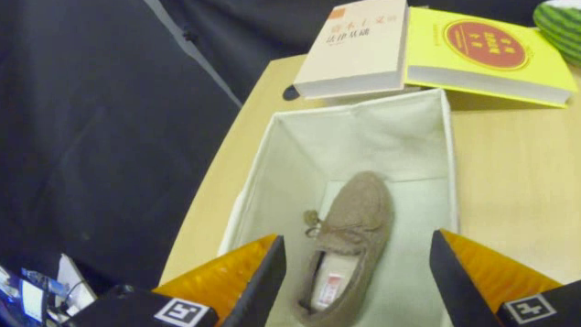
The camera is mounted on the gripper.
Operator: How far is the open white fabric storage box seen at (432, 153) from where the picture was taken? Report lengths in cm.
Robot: roughly 31.0 cm
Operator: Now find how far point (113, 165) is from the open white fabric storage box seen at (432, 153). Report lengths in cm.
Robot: roughly 86.6 cm
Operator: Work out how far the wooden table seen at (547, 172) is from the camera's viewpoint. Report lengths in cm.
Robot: roughly 27.8 cm
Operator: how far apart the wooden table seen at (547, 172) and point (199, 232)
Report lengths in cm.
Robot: roughly 55.8 cm
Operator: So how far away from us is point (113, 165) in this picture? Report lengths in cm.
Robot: roughly 81.0 cm
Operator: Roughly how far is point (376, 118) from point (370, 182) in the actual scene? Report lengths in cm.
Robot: roughly 11.7 cm
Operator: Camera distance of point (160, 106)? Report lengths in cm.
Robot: roughly 87.1 cm
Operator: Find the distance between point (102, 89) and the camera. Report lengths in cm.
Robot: roughly 74.6 cm
